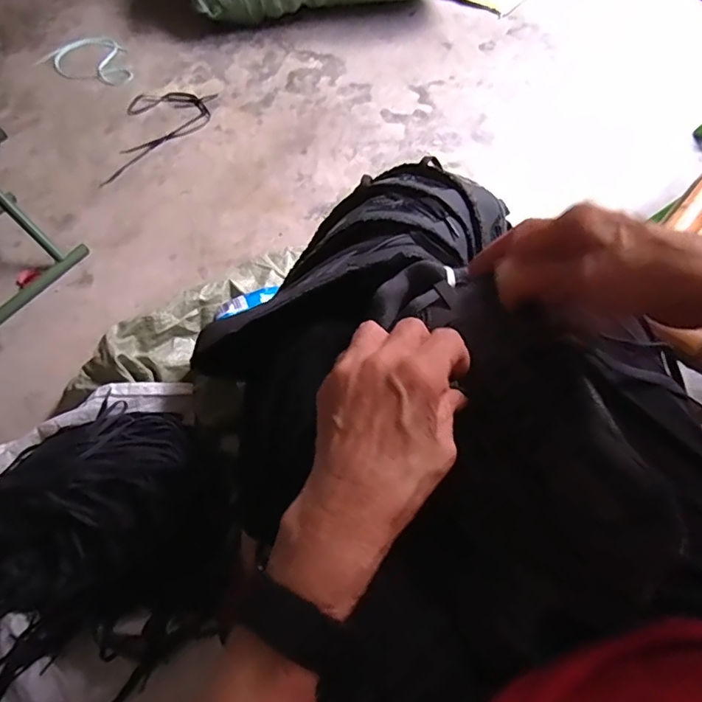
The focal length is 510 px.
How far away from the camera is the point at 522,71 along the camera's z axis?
1388 millimetres

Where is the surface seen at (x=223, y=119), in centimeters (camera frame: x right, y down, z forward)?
(-31.8, -57.5, 128.0)

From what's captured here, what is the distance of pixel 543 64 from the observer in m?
1.402

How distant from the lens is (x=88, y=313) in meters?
1.013

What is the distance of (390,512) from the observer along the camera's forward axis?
0.237m

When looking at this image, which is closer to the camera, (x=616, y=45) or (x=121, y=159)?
(x=121, y=159)

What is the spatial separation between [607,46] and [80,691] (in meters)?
1.852

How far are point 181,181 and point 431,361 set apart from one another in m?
1.078

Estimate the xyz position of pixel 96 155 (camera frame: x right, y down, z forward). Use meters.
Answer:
(-0.603, -0.461, 1.218)

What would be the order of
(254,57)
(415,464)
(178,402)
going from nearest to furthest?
(415,464) < (178,402) < (254,57)

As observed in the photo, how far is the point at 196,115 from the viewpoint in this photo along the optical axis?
1.307 meters

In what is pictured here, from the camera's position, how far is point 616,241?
274mm

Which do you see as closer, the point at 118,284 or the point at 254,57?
the point at 118,284

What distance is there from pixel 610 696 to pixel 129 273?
104.4cm

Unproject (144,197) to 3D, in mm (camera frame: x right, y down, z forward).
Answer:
(-457, -341, 1142)

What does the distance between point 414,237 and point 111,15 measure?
5.454 ft

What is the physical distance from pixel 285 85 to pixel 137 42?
458 mm

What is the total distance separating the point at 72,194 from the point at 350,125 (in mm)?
663

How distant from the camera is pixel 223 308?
75.3 cm

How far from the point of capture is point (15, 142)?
3.981 ft

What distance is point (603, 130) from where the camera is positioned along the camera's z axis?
126.6 centimetres

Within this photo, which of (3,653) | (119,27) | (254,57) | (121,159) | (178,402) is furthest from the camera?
(119,27)

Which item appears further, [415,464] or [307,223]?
[307,223]
